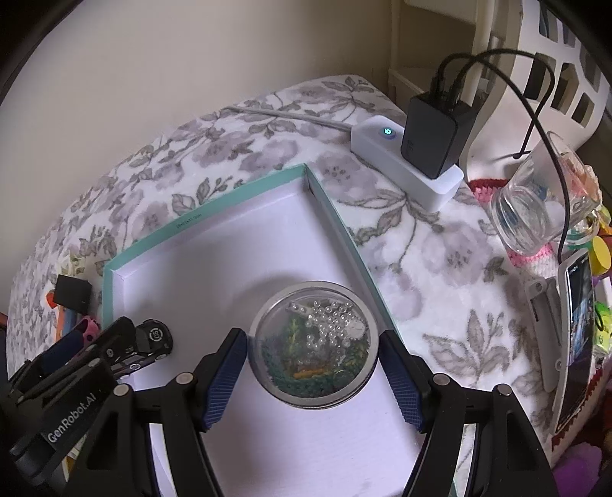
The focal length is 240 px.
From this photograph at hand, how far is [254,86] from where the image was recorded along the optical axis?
0.995ft

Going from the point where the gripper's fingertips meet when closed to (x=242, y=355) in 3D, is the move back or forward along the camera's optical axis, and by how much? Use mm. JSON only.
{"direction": "back", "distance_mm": 29}

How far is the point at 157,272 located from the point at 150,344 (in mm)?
77

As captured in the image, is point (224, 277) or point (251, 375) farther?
point (224, 277)

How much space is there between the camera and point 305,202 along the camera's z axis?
0.201 m

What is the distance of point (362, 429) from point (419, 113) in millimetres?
220

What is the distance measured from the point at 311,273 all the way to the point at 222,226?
0.095m

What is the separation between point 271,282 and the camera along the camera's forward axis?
177 mm

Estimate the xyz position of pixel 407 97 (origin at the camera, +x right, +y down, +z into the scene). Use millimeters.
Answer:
(171, -302, 306)

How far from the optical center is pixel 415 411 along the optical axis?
0.062m

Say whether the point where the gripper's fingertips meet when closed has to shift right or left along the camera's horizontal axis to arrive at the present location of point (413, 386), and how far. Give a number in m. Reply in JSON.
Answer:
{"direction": "right", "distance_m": 0.033}

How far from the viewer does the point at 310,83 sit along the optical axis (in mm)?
299

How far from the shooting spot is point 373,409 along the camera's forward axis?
0.134 metres

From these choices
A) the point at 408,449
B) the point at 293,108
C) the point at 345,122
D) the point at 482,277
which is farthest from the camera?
the point at 293,108

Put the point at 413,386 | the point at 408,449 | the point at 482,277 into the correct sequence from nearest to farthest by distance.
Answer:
the point at 413,386 → the point at 408,449 → the point at 482,277

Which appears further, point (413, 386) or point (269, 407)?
point (269, 407)

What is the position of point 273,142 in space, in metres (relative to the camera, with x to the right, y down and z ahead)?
(-0.043, -0.147, 0.243)

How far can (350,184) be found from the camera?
206 mm

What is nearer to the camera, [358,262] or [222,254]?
[358,262]

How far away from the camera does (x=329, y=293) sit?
126mm

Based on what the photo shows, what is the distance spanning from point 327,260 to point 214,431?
0.161m

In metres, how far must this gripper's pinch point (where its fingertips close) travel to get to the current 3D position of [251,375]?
0.063

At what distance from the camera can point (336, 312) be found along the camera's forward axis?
12.0 centimetres

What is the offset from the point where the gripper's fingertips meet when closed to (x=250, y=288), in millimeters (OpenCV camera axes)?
(-47, -21, 47)

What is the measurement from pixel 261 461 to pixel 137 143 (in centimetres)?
50.0

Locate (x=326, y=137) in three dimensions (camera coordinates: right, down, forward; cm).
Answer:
(1.8, -15.0, 23.7)

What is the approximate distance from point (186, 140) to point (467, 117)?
0.347 m
